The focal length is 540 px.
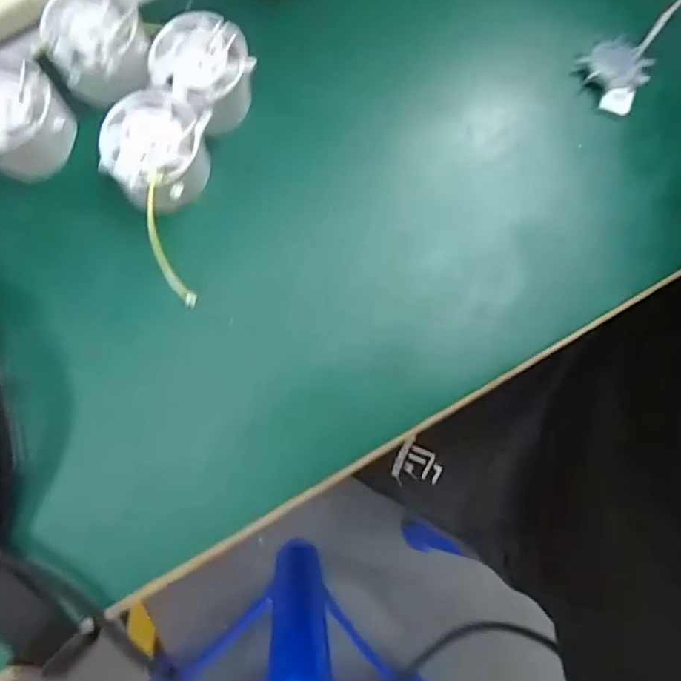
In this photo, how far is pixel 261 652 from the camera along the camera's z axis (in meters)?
0.89

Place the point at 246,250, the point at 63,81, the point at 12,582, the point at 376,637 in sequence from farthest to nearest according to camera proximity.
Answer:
the point at 376,637, the point at 246,250, the point at 63,81, the point at 12,582

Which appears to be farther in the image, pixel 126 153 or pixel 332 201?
pixel 332 201

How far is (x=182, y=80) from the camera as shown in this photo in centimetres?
27.5

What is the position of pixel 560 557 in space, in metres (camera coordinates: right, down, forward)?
(0.156, 0.154, 0.403)

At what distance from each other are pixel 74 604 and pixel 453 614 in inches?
35.14

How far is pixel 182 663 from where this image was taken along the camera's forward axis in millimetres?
840

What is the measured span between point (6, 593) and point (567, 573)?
1.155 ft

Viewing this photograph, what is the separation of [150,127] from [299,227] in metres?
0.14

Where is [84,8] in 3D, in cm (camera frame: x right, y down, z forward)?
(-13.6, -17.7, 27.5)

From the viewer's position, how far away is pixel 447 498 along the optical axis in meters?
0.45

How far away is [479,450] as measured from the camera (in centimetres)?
45.1

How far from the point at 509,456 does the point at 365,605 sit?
677 millimetres

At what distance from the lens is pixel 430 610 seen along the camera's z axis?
100.1cm

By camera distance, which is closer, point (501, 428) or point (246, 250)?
point (246, 250)

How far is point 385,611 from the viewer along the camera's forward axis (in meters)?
0.99

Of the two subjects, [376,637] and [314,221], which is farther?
[376,637]

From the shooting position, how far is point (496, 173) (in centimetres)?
41.3

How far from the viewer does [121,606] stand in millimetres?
264

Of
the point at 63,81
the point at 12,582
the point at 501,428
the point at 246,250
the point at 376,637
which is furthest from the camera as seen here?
the point at 376,637

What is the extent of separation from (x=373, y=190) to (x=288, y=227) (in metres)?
0.07

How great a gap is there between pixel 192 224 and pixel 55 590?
0.735ft

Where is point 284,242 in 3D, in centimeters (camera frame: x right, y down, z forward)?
(-4.1, -7.0, 38.4)
